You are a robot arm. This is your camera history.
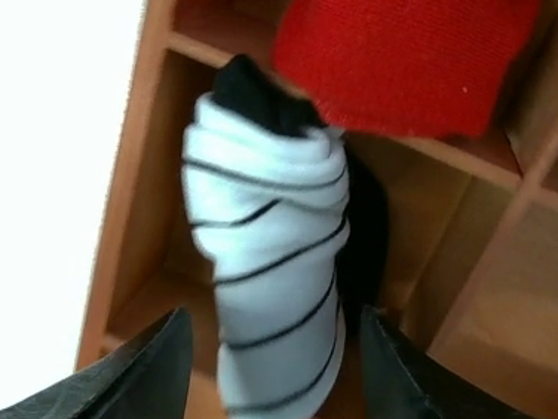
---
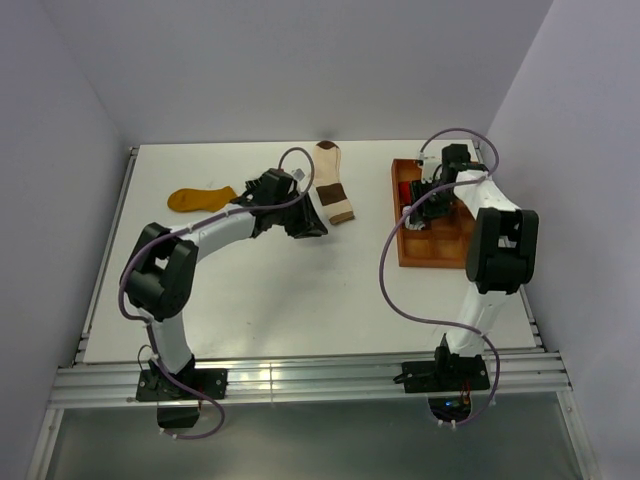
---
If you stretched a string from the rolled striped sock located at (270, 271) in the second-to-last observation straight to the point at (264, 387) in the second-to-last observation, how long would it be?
3.0 cm
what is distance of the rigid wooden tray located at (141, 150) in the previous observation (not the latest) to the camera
13.8 cm
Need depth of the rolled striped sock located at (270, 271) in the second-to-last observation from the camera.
13.9 cm
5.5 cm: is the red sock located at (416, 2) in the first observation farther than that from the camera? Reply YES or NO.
YES
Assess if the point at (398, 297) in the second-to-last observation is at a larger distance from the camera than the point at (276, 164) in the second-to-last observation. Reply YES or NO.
YES
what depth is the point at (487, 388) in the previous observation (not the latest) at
19.2 cm
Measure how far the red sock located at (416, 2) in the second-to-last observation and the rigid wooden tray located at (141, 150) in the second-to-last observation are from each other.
6.9 cm
